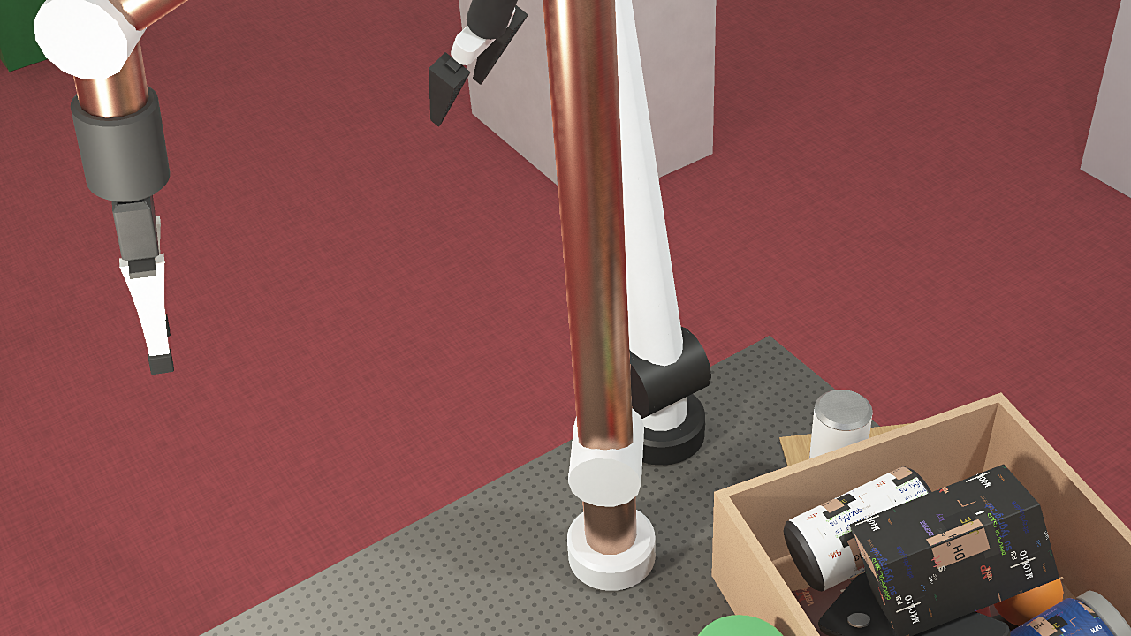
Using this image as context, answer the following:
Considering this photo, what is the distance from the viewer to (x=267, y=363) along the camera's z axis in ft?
9.171

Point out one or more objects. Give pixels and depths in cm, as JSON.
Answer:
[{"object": "coin", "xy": [859, 620], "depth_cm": 112.5}, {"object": "box", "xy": [955, 550], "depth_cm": 106.2}]

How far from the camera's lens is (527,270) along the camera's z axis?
9.771 ft

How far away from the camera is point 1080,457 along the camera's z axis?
97.63 inches

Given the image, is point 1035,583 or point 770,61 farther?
point 770,61

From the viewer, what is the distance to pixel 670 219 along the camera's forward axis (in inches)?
121.66

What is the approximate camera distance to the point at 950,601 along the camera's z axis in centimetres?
108.0

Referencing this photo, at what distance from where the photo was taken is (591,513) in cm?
121.9

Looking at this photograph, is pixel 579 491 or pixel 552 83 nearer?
pixel 552 83

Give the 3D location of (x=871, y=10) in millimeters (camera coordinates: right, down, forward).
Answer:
(864, -869, 3765)

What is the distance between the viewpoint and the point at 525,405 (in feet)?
8.726

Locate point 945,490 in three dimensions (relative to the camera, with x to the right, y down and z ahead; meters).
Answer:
(0.316, 0.144, 1.113)

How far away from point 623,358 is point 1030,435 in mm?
402

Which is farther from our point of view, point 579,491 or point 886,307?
point 886,307

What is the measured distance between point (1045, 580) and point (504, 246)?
2070 millimetres

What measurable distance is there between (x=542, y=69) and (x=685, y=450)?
1.811 meters

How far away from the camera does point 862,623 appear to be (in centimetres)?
112.1

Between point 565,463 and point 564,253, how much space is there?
15.97 inches
